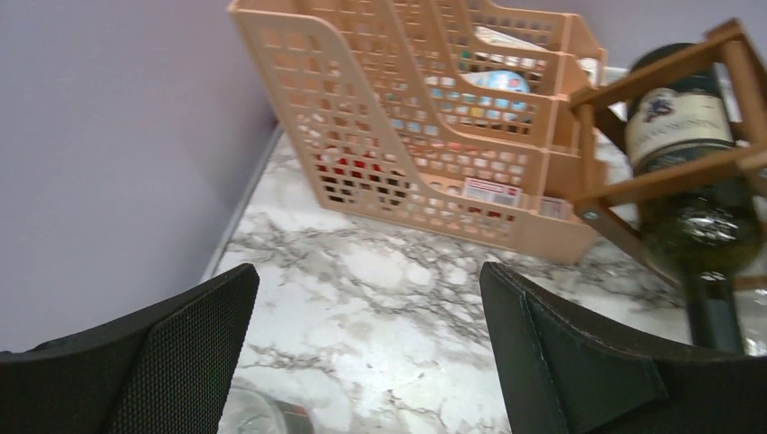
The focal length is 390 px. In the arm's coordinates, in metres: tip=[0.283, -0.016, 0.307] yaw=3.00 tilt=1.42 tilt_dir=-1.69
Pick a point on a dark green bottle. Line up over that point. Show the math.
Dark green bottle: pixel (701, 235)
Where the gripper would land: (407, 388)
Gap right in the picture ≈ 0.216 m
Gap up in the picture ≈ 0.069 m
Picture right, in the arm's axes = (cos(yaw), sin(yaw)) = (cos(3.00), sin(3.00)) = (-0.990, 0.141)
Picture up, in the arm's axes = (-sin(yaw), cos(yaw)) = (-0.141, -0.990)
Move = gap right × picture right + gap up × picture up = 0.216 × (-0.990, 0.141) + 0.069 × (-0.141, -0.990) = (-0.224, -0.038) m
Target = tip + move = (0.283, -0.016) + (-0.224, -0.038) = (0.059, -0.054) m
Length of the move = √((-0.224)² + (-0.038)²) = 0.227 m
Lined up before moving (within 0.02 m)? 0.227 ≥ 0.02, so no
